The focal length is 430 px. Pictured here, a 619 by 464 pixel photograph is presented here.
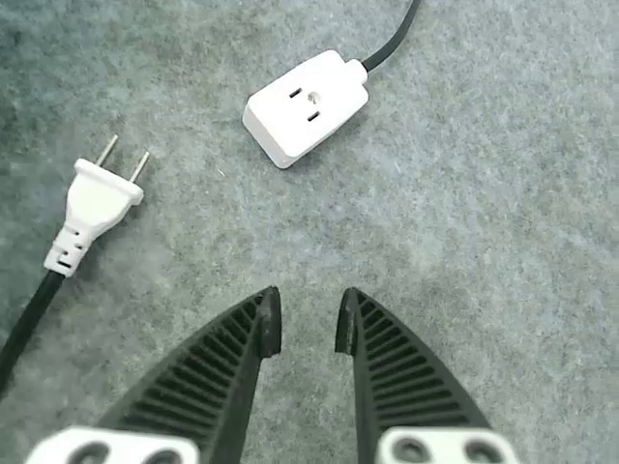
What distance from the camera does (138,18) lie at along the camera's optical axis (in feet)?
0.59

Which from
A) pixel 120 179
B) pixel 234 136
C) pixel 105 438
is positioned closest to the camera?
pixel 105 438

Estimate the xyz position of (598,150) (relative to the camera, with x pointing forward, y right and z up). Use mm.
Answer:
(266, 170, 50)

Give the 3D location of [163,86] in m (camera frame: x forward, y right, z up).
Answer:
(0.180, -0.064, 0.060)

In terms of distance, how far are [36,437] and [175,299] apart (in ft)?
0.20

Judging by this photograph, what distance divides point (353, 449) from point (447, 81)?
18.6cm

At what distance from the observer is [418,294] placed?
204 mm

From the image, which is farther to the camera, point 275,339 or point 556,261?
point 556,261

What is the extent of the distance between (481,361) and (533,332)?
0.119ft

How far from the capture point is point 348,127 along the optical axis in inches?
8.12

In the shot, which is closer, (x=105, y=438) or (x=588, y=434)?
(x=105, y=438)

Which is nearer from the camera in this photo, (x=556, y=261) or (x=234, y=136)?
(x=234, y=136)

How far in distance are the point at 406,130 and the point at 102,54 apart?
138 mm

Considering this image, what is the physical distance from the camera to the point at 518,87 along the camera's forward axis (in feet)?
0.82

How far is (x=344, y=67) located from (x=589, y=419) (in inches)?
8.51

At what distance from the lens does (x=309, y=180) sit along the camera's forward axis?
19.5cm

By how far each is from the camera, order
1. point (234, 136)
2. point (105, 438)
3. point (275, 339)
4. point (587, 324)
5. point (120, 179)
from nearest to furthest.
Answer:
point (105, 438)
point (275, 339)
point (120, 179)
point (234, 136)
point (587, 324)

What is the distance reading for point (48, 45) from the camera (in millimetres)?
166

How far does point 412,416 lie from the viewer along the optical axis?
0.08m

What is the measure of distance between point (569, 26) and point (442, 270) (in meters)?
0.19

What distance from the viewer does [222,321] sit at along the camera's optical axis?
11.0 cm

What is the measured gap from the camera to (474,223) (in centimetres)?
22.2

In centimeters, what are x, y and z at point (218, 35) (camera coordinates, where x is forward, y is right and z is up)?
(19.1, -4.4, 8.6)
